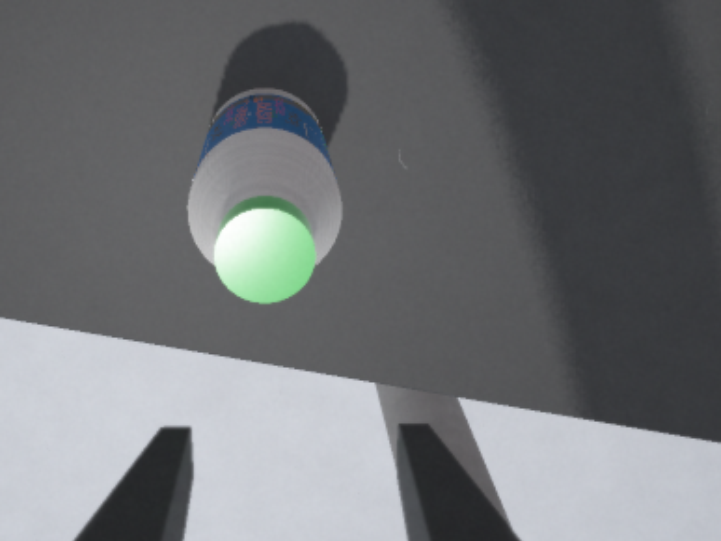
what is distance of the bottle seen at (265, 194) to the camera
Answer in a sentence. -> The distance from the camera to the bottle seen at (265, 194) is 10.3 inches.
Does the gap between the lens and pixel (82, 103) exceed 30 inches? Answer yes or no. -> no
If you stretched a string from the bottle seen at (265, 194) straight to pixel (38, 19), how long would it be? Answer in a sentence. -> A string stretched from the bottle seen at (265, 194) to pixel (38, 19) would measure 6.4 inches.
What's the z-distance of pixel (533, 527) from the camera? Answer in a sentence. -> The distance between the lens and pixel (533, 527) is 62.0 inches.
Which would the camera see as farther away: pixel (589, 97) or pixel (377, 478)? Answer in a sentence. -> In this photo, of pixel (589, 97) and pixel (377, 478), the more distant one is pixel (377, 478).
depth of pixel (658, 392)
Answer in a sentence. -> Along the camera's viewing axis, pixel (658, 392) is 17.7 inches out.
